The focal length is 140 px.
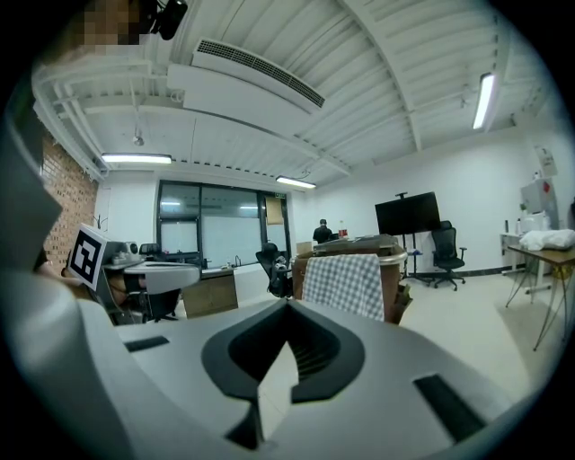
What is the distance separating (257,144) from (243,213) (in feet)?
6.309

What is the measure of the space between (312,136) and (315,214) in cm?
264.0

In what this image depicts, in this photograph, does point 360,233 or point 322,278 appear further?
point 360,233

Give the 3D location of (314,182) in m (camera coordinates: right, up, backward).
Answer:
(0.965, 1.554, -4.419)

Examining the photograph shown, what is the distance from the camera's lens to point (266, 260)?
1981mm

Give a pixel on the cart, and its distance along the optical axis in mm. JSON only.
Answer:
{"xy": [391, 290], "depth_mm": 348}

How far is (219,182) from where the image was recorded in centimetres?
322.8

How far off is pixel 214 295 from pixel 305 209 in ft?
11.943

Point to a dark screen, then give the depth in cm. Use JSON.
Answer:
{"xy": [406, 216], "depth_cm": 215.5}

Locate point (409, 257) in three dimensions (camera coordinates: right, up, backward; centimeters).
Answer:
(279.0, -65.8, -242.6)

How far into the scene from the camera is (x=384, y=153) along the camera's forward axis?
8.673ft

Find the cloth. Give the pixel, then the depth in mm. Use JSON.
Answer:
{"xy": [343, 283], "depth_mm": 365}

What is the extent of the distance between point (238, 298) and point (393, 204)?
3694 millimetres

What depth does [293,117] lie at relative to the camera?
4.638 feet

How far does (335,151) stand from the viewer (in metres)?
2.698

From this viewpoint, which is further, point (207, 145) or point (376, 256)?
point (207, 145)

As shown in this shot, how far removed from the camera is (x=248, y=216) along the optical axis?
147.61 inches

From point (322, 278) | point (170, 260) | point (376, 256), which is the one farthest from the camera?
point (170, 260)

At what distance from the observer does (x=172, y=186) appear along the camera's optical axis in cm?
261.3

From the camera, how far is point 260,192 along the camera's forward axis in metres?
3.985
